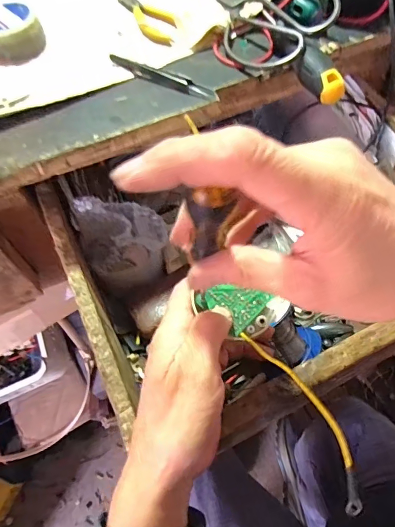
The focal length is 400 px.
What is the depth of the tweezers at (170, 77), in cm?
35.4
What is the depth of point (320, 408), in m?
0.229
